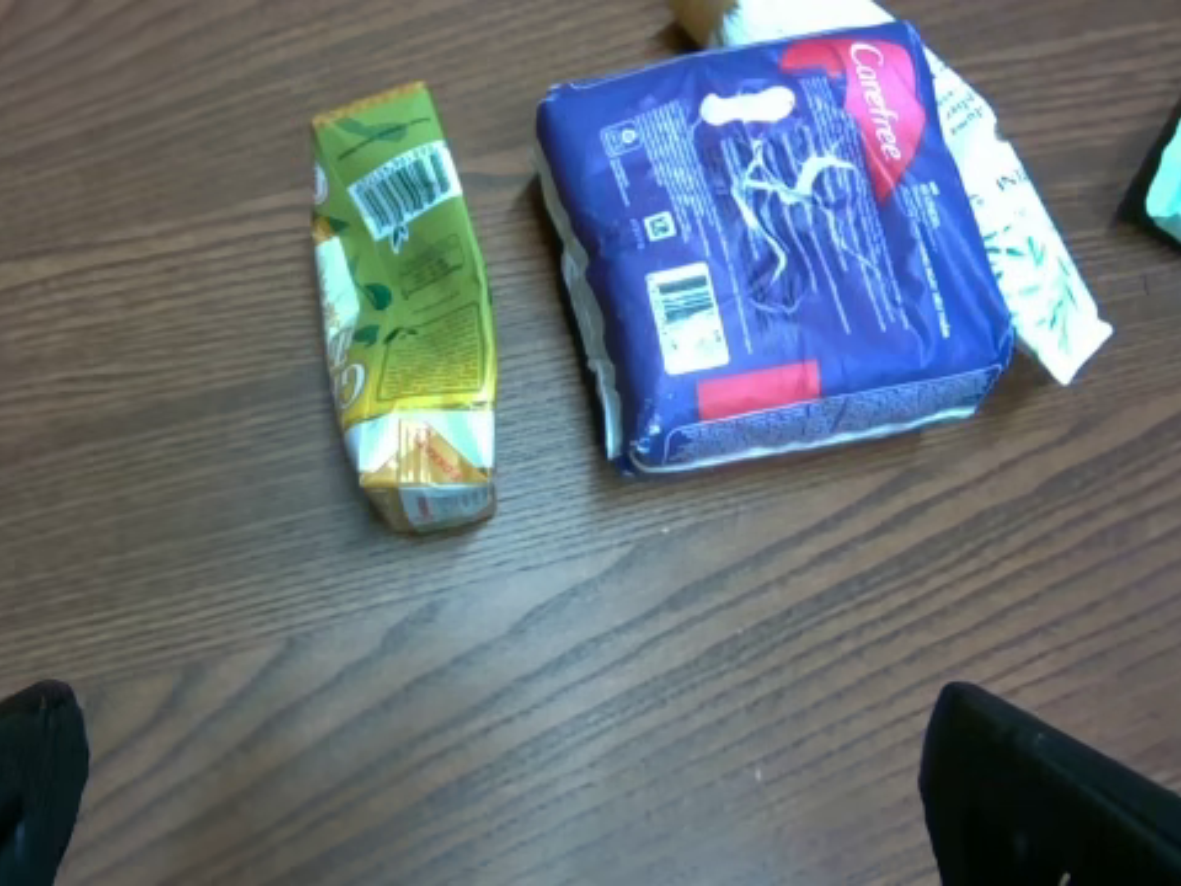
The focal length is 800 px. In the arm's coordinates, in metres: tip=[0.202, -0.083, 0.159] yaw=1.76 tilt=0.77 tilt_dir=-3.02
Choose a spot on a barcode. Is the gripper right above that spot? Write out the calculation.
Barcode: pixel (414, 183)
Where the gripper would land: (452, 709)
Gap right in the picture ≈ -0.017 m
Gap up in the picture ≈ 0.153 m
Picture right, in the arm's axes = (cos(yaw), sin(yaw)) = (cos(1.76), sin(1.76)) = (-0.188, 0.982)
Picture up, in the arm's axes = (-sin(yaw), cos(yaw)) = (-0.982, -0.188)
Move = gap right · picture right + gap up · picture up = -0.017 · (-0.188, 0.982) + 0.153 · (-0.982, -0.188) = (-0.147, -0.045) m
Goal = tip + move = (0.202, -0.083) + (-0.147, -0.045) = (0.055, -0.128) m
Distance to move = √((-0.147)² + (-0.045)²) = 0.154 m
Lined up (within 0.02 m)? 0.154 ≥ 0.02, so no
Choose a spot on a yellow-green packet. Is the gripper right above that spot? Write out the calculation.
Yellow-green packet: pixel (402, 274)
Where the gripper would land: (452, 709)
Gap right in the picture ≈ -0.020 m
Gap up in the picture ≈ 0.132 m
Picture right, in the arm's axes = (cos(yaw), sin(yaw)) = (cos(1.76), sin(1.76)) = (-0.188, 0.982)
Picture up, in the arm's axes = (-sin(yaw), cos(yaw)) = (-0.982, -0.188)
Move = gap right · picture right + gap up · picture up = -0.020 · (-0.188, 0.982) + 0.132 · (-0.982, -0.188) = (-0.126, -0.044) m
Goal = tip + move = (0.202, -0.083) + (-0.126, -0.044) = (0.076, -0.127) m
Distance to move = √((-0.126)² + (-0.044)²) = 0.133 m
Lined up (within 0.02 m)? 0.133 ≥ 0.02, so no
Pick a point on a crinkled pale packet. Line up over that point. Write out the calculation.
Crinkled pale packet: pixel (1059, 323)
Where the gripper would land: (452, 709)
Gap right in the picture ≈ 0.200 m
Gap up in the picture ≈ 0.125 m
Picture right, in the arm's axes = (cos(yaw), sin(yaw)) = (cos(1.76), sin(1.76)) = (-0.188, 0.982)
Picture up, in the arm's axes = (-sin(yaw), cos(yaw)) = (-0.982, -0.188)
Move = gap right · picture right + gap up · picture up = 0.200 · (-0.188, 0.982) + 0.125 · (-0.982, -0.188) = (-0.160, 0.173) m
Goal = tip + move = (0.202, -0.083) + (-0.160, 0.173) = (0.042, 0.090) m
Distance to move = √((-0.160)² + 0.173²) = 0.236 m
Lined up before moving (within 0.02 m)? 0.236 ≥ 0.02, so no
